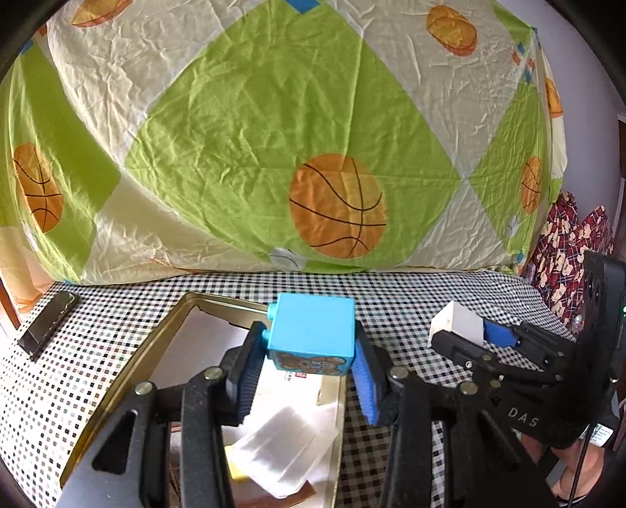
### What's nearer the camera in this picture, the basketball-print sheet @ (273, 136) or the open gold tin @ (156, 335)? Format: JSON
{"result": "open gold tin"}

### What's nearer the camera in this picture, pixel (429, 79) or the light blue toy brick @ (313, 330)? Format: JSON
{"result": "light blue toy brick @ (313, 330)"}

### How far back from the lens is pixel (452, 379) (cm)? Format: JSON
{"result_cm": 23.9}

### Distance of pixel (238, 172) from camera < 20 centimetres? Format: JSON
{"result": false}

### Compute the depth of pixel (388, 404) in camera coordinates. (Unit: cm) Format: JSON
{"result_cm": 6.6}

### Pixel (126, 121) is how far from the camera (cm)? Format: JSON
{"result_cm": 19.5}

